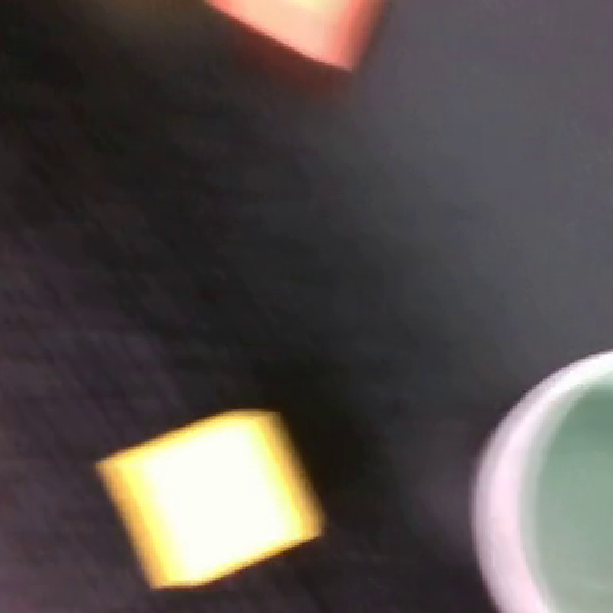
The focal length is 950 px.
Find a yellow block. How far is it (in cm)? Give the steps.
Location: (214, 495)
Edge pixels: (128, 532), (296, 461)
Size in the image = √((296 - 128)² + (532 - 461)²) = 182 px
Actual size ≈ 5.6 cm
Distance = focal length × actual size / size in the image = 950 × 5.6 / 182 = 29.2 cm
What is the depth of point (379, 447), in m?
0.314
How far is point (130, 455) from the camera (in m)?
0.305
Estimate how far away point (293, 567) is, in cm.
30.7
